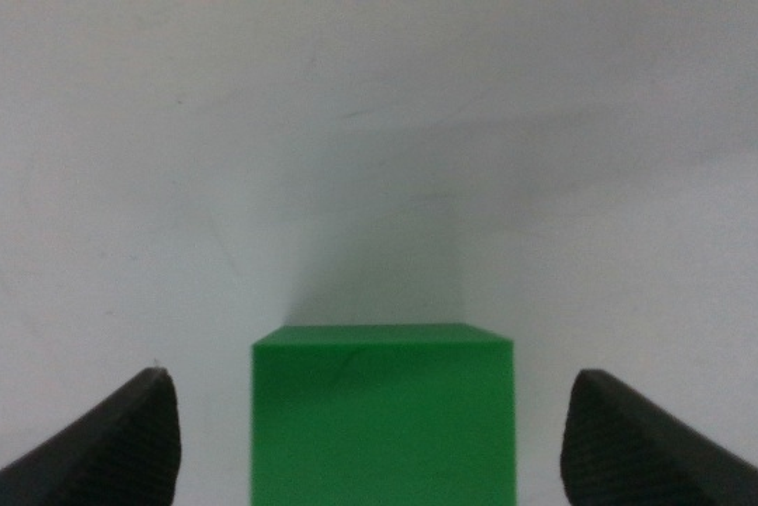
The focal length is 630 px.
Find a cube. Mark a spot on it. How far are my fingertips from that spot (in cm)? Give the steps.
Where the fingertips would meet: pixel (365, 427), depth ≈ 11.9 cm
Cube: pixel (379, 413), depth ≈ 11.5 cm
Forward = object depth − fingertip depth = 11.5 − 11.9 = -0.4 cm
Right of the fingertips ≈ 0.2 cm
Down from the fingertips ≈ -0.4 cm
Straight-line distance = √(forward² + right² + down²) = √((-0.4)² + 0.2² + (-0.4)²) = 0.6 cm
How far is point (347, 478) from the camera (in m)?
0.114
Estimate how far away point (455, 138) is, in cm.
16.8
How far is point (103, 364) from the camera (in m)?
0.161
